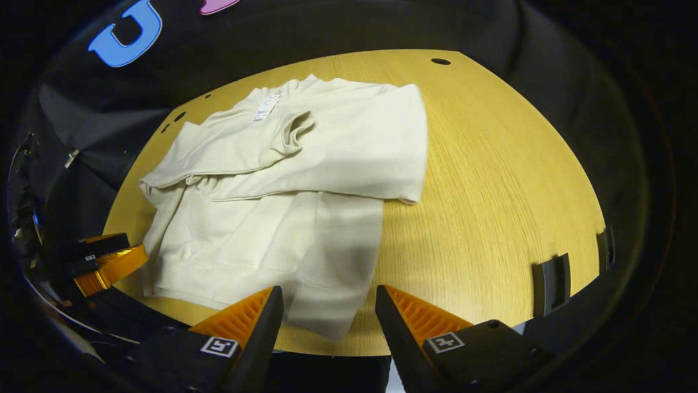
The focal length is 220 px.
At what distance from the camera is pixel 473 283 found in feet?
0.584

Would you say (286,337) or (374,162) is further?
(374,162)

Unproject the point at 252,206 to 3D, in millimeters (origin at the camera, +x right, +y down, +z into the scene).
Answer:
(-126, 14, 261)

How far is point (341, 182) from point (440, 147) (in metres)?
0.156

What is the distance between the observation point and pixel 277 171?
0.273 m

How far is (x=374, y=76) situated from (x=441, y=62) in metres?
0.233

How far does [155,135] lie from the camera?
1.653 ft

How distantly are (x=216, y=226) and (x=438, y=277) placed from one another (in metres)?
0.285

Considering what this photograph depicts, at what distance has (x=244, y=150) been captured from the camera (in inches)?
11.19

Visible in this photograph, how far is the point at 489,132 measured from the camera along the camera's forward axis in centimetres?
28.3

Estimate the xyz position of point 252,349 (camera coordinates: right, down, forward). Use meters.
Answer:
(-0.040, 0.078, 0.065)

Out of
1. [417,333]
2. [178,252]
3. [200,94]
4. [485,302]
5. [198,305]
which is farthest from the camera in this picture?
[200,94]

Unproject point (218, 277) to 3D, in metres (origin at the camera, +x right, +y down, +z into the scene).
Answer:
(-0.155, 0.113, 0.206)

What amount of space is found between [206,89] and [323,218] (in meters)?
0.717

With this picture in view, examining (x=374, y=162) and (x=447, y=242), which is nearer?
(x=447, y=242)

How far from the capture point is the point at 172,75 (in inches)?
15.91

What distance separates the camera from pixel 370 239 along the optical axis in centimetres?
21.4

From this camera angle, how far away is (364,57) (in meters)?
0.500

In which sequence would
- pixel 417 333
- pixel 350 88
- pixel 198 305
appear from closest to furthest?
pixel 417 333 < pixel 198 305 < pixel 350 88

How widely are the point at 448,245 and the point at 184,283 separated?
0.332 meters

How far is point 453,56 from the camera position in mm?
471

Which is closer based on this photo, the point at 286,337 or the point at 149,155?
the point at 286,337

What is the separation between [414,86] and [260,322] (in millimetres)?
392
